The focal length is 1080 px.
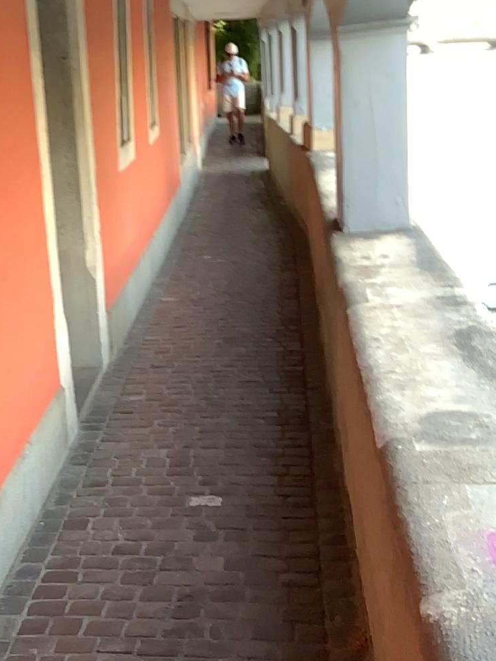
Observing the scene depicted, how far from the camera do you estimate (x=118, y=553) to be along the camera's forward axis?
3.16 metres

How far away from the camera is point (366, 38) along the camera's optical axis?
187 inches

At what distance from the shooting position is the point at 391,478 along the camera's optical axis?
2.17m

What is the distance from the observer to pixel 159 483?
371cm

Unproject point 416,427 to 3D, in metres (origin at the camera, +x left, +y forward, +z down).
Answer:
(-0.36, 2.36, 0.21)

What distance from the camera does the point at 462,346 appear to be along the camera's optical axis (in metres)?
2.96

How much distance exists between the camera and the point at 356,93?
4801 mm

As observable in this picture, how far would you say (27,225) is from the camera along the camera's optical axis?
12.1 ft

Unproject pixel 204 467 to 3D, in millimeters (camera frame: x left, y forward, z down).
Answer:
(154, 3818, 490)

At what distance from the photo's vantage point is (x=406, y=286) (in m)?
3.63

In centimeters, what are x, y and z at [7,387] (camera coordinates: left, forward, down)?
(76, 334, 18)

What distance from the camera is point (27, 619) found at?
9.13 feet
